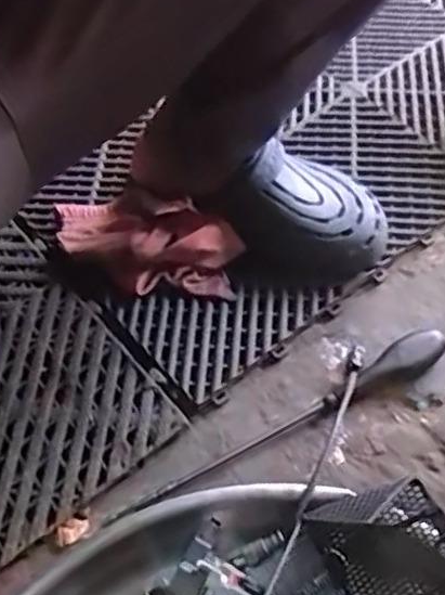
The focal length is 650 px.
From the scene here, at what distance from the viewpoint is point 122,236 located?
2.098ft

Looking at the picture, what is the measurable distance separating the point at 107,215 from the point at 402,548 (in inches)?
17.03

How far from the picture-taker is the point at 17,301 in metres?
0.634

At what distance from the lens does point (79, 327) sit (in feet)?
2.009

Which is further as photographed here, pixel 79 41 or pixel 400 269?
pixel 400 269

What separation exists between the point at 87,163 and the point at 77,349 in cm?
24.5

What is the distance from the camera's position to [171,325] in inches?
24.23

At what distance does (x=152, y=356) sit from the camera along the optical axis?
0.595m

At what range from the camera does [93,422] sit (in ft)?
1.833

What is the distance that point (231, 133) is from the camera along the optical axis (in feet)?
1.833

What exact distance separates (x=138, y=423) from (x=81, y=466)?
0.196 ft

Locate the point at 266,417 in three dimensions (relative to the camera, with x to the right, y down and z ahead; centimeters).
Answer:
(4.0, 10.9, 57.9)

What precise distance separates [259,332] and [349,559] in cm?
22.0

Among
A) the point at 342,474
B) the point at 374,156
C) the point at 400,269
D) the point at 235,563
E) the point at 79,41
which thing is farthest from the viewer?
the point at 374,156

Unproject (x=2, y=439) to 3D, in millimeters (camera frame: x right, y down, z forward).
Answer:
(-191, 124, 552)

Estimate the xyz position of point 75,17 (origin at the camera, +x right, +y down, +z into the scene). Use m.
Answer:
(-0.091, -0.170, 0.419)

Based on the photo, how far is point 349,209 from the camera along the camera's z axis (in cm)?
62.9

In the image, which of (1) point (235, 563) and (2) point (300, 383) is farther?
(2) point (300, 383)

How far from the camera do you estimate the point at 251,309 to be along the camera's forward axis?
624mm

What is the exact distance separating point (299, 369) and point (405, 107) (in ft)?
1.196

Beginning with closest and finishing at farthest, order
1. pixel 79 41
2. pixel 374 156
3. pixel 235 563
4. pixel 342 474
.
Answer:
1. pixel 79 41
2. pixel 235 563
3. pixel 342 474
4. pixel 374 156

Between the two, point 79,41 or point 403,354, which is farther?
point 403,354

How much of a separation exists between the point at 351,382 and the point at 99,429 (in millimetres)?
223
